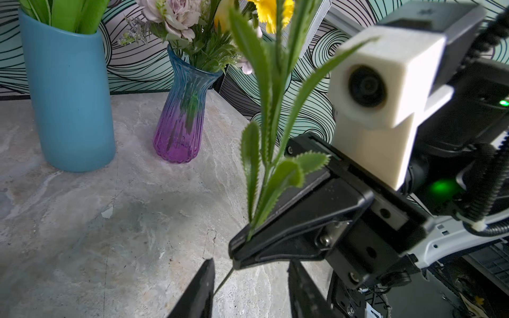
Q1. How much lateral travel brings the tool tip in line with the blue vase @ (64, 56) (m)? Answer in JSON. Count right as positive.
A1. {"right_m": -0.225}

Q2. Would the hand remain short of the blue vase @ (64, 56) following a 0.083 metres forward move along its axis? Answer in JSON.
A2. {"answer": true}

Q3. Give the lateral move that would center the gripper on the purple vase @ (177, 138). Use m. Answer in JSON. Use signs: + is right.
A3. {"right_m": -0.161}

